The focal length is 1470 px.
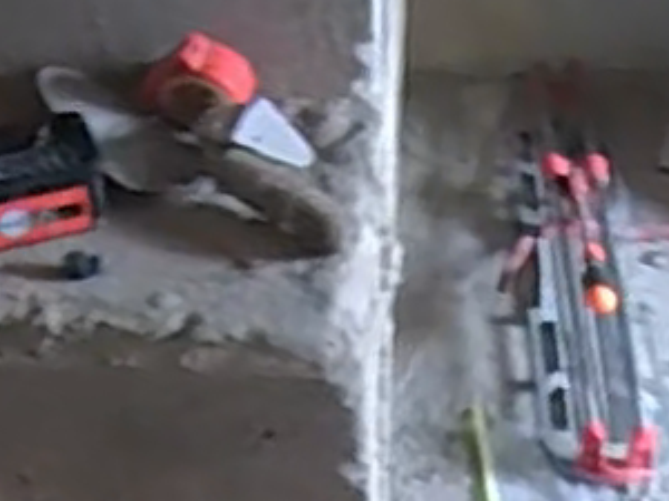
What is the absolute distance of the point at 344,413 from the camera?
3.462 ft

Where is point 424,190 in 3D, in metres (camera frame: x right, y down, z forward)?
(0.141, -0.097, 2.374)

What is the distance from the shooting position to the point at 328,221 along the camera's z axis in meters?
1.030

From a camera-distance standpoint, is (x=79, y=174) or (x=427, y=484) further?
(x=427, y=484)

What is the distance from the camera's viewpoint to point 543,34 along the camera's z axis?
2.504 meters

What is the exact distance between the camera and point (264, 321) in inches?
40.08

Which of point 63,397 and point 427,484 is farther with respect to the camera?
point 427,484

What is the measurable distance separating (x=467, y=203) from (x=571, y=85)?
32.5 cm

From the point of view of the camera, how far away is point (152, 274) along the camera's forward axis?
1.045 m

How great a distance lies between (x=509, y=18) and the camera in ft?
8.211

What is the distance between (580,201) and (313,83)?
104.6 cm

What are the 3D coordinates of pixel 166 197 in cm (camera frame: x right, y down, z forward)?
(-12.7, -4.0, 110.1)

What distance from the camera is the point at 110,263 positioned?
1049 millimetres

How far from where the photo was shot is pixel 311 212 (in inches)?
40.27

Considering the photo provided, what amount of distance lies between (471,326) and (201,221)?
3.478ft

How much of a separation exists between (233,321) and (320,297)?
0.205 feet

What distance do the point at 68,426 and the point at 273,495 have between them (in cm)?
16.6

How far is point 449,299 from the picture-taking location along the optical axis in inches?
81.68

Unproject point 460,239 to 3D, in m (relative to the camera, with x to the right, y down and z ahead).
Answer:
(0.188, -0.019, 2.277)

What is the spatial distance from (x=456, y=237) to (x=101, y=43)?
117.9 cm
